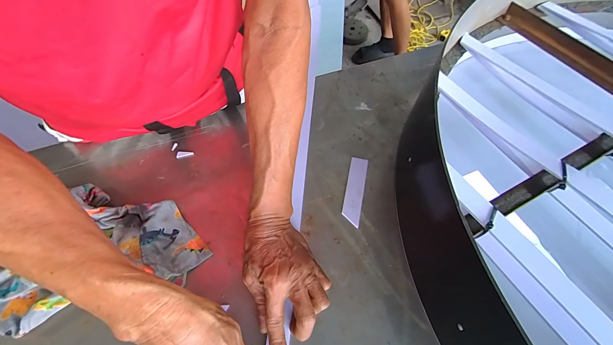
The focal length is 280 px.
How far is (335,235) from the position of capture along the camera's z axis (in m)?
0.401

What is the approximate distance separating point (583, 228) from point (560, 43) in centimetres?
35.1

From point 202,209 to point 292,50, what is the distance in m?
0.262

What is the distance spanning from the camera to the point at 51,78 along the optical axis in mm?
218

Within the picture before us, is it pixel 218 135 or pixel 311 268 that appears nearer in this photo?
pixel 311 268

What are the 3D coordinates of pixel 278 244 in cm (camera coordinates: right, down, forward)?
(-3.4, 8.6, 33.9)

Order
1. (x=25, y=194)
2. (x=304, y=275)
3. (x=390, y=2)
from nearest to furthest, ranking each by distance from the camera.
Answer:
(x=25, y=194)
(x=304, y=275)
(x=390, y=2)

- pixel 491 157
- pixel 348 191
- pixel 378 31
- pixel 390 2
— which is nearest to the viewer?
pixel 348 191

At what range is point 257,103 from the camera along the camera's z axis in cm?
32.2

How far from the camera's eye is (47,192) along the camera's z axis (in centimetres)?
24.4

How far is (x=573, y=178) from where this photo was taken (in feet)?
1.071

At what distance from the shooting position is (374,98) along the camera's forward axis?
21.57 inches

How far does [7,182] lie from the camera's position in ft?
0.746

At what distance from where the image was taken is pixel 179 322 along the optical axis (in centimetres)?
24.3

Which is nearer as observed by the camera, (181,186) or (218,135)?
(181,186)

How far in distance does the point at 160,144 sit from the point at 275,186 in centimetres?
26.9

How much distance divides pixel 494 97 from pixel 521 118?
73mm

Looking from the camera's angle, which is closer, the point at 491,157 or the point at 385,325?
the point at 385,325

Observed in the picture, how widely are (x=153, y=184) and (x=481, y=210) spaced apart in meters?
0.448

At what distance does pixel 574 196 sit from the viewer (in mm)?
330

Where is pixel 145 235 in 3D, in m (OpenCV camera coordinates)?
(-0.203, 0.079, 0.358)

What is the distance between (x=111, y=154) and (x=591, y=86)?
2.599 ft

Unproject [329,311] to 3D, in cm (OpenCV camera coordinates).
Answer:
(2.8, 17.2, 35.0)
